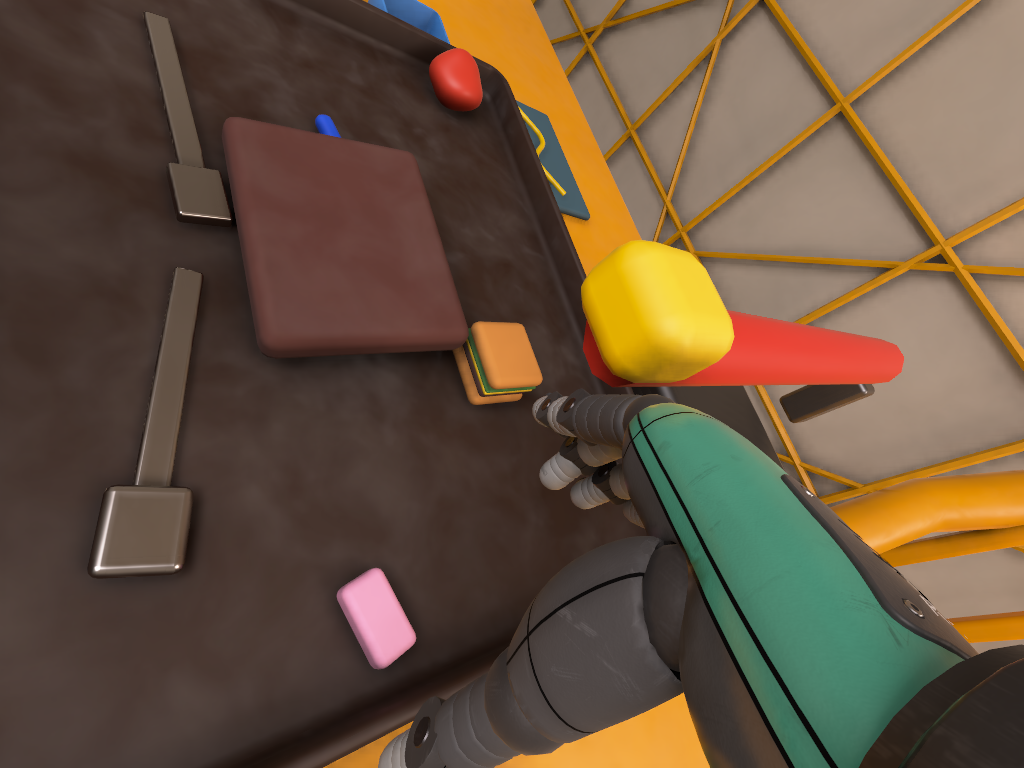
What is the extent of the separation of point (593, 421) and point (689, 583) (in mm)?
79

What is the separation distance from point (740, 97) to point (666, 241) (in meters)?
0.40

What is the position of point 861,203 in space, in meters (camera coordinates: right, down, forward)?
(0.791, -0.409, 1.138)

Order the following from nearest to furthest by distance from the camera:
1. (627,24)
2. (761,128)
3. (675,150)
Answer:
1. (761,128)
2. (675,150)
3. (627,24)

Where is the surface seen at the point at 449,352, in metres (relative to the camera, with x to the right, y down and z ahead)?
(-0.042, -0.021, 0.339)

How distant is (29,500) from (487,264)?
0.996ft

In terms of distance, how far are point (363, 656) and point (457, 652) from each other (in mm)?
49

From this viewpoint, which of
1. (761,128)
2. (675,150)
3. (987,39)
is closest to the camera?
(987,39)

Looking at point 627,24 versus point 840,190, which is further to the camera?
point 627,24

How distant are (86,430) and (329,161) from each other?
0.20 metres

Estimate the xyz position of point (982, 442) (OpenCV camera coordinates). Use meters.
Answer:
(0.923, 0.115, 0.986)

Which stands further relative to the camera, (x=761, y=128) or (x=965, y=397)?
(x=761, y=128)

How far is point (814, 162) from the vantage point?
1.21m

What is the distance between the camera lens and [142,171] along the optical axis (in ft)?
0.87

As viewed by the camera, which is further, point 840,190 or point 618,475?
point 840,190

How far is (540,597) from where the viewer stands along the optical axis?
0.11 metres

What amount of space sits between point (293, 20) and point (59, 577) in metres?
0.41

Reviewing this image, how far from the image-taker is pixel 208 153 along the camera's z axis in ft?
0.96

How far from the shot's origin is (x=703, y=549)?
8.7 centimetres

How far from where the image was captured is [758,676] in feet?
0.22

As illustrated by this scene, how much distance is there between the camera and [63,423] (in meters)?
0.20

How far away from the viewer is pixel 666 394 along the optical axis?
1.316ft

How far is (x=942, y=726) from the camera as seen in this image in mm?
51
